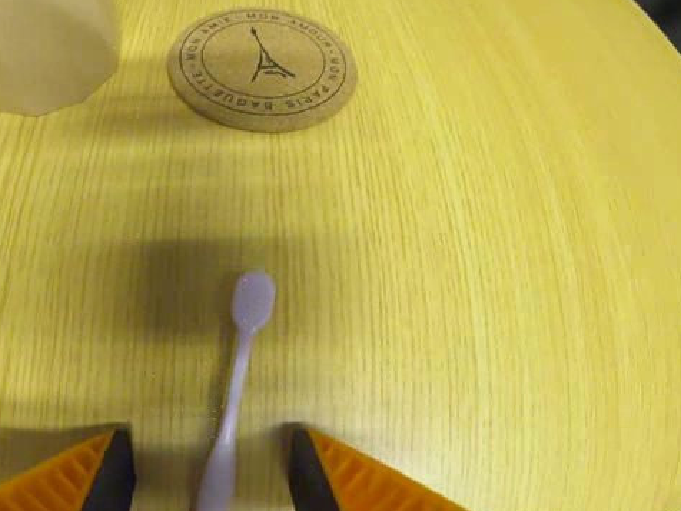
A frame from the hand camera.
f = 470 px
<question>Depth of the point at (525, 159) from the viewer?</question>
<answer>Around 21.8 centimeters.</answer>
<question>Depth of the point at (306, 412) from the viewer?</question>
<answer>Around 15.4 centimeters.</answer>
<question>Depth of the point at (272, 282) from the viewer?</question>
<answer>Around 16.4 centimeters.</answer>
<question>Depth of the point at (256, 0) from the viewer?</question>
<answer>Around 21.9 centimeters.</answer>
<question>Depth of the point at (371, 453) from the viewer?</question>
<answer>Around 15.4 centimeters.</answer>
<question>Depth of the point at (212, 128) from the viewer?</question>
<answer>Around 18.4 centimeters.</answer>
